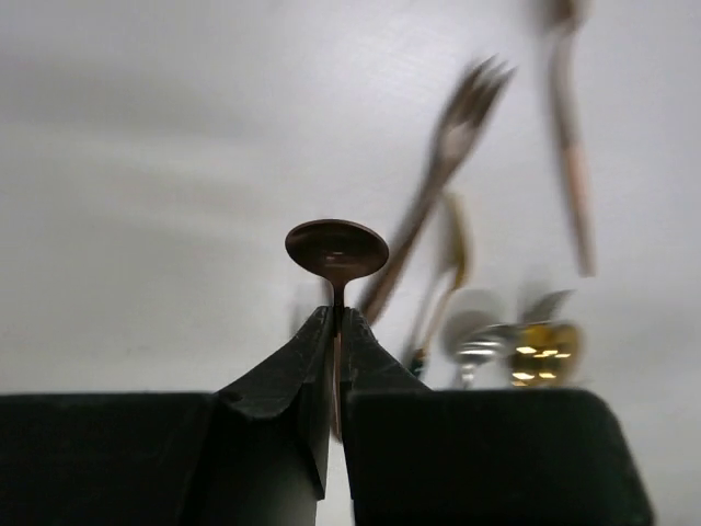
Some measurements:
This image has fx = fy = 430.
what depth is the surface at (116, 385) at Approximately 24 centimeters.
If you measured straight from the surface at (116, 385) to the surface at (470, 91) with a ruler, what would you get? They're about 25 centimeters apart.
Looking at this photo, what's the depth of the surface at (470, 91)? 21 centimeters.
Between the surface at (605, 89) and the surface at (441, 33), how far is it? Around 10 centimeters.
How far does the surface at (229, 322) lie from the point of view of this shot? About 24 centimeters.
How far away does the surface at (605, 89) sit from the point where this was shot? Estimated at 23 centimeters.
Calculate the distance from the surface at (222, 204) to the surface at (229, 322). About 7 centimeters, straight-line.
